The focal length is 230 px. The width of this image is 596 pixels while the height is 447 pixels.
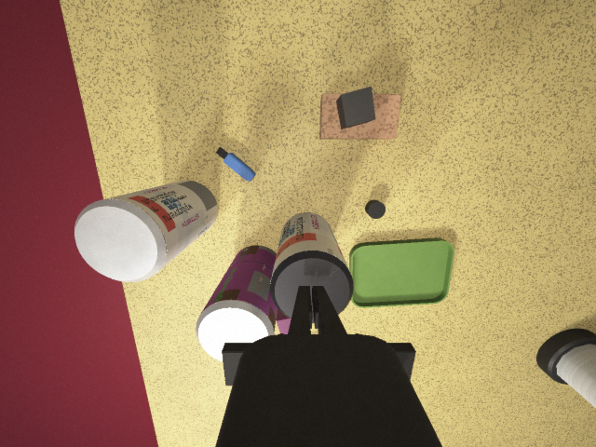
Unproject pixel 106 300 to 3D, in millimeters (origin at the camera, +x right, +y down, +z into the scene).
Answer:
(-982, 394, 1154)

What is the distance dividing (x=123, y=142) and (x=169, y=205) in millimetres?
140

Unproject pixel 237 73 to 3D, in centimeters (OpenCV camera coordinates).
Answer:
(-6.4, -15.8, 23.6)

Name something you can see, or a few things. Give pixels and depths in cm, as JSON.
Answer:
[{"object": "cap", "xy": [375, 209], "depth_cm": 26.5}, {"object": "can", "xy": [309, 264], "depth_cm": 16.7}, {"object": "block", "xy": [356, 107], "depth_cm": 20.1}, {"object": "plug", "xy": [237, 164], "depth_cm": 25.1}, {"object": "box", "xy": [364, 130], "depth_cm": 23.2}, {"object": "tray", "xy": [400, 272], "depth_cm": 30.2}]

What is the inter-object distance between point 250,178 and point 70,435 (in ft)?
7.733

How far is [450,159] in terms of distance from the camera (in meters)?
0.261

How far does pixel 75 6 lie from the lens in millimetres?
219

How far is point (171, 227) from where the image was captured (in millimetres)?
176

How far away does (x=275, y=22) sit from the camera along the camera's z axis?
22.3 centimetres

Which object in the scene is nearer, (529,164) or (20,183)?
(529,164)

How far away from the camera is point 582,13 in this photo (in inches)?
8.66

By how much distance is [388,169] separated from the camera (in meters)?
0.265

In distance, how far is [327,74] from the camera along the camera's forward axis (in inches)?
9.29

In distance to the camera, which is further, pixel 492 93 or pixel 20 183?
pixel 20 183

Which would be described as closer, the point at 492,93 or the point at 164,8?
the point at 164,8

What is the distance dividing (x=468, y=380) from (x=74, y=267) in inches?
61.06

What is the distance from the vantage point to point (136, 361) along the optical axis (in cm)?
127.7

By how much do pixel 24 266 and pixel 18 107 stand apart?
738 millimetres
